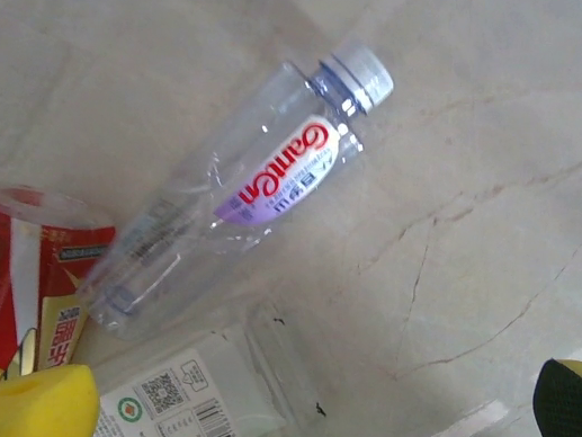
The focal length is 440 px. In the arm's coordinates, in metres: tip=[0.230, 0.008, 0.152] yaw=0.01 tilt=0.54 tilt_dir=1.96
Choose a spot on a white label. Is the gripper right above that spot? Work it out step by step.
White label: pixel (168, 434)
Going straight down, the gripper lands at: (374, 296)
Offset right in the picture: about -0.092 m
Offset up in the picture: about -0.058 m
Picture right, in the arm's axes = (cos(yaw), sin(yaw)) = (cos(0.01), sin(0.01)) = (1.000, 0.010)
Picture up, in the arm's axes = (-sin(yaw), cos(yaw)) = (-0.010, 1.000)
Move = offset right * picture right + offset up * picture up = -0.092 * (1.000, 0.010) + (-0.058) * (-0.010, 1.000) = (-0.091, -0.059) m
New position = tip + move = (0.230, 0.008) + (-0.091, -0.059) = (0.139, -0.051) m
Distance to move = sqrt((-0.091)^2 + (-0.059)^2) = 0.108 m
Lined up (within 0.02 m)? 0.108 >= 0.02, so no
